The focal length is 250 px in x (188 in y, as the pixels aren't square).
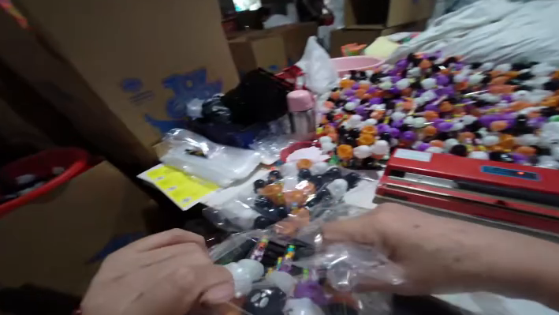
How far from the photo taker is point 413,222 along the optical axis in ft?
0.499

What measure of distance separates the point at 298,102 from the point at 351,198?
350mm

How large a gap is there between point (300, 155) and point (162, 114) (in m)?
0.438

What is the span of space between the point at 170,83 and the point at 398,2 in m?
2.060

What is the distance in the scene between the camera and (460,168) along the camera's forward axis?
0.465 metres

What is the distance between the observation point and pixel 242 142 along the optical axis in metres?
0.744

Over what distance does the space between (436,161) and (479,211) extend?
151 millimetres

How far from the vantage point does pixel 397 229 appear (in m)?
0.150

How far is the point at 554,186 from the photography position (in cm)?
39.4

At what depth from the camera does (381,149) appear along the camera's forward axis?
0.550 m

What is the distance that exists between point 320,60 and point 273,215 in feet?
2.655

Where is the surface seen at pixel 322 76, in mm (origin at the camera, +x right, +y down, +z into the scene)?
(161, -385, 936)

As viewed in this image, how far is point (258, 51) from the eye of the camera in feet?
7.759

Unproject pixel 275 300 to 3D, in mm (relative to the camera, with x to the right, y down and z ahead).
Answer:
(-4, 173, 214)

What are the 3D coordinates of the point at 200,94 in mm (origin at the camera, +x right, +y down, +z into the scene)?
(-248, -263, 852)

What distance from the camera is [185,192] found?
0.687 metres

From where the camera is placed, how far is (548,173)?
42.4 cm
